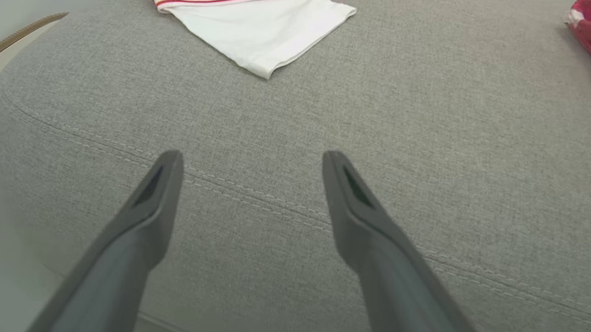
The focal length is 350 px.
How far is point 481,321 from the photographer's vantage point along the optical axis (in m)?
0.23

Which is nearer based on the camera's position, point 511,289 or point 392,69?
point 511,289

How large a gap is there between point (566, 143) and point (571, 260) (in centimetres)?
8.7

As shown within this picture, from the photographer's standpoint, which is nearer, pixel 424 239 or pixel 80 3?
pixel 424 239

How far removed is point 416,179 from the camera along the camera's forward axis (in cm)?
23.8

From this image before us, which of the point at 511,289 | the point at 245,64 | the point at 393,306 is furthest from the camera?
the point at 245,64

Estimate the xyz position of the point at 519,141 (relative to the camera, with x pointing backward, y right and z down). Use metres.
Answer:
(-0.265, 0.154, -0.018)

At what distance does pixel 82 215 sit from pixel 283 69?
0.620 feet

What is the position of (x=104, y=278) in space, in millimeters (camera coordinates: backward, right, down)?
(-62, -36, 21)

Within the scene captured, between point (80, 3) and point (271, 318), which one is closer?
point (271, 318)

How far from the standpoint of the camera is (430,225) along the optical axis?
22.9 centimetres

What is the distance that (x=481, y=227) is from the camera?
0.23m

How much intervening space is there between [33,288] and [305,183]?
453 millimetres

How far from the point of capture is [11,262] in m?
0.46

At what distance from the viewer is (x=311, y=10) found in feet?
1.03

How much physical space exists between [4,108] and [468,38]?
39.7 cm

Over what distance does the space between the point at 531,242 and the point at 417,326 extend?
20.7 centimetres

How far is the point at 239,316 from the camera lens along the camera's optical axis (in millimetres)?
270

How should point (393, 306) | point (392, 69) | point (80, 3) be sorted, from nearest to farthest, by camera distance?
point (393, 306)
point (392, 69)
point (80, 3)

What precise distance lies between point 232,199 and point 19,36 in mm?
605

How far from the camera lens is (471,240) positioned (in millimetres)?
228

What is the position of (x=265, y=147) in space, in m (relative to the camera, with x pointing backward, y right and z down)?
(-0.233, -0.020, -0.013)

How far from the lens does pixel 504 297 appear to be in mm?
224
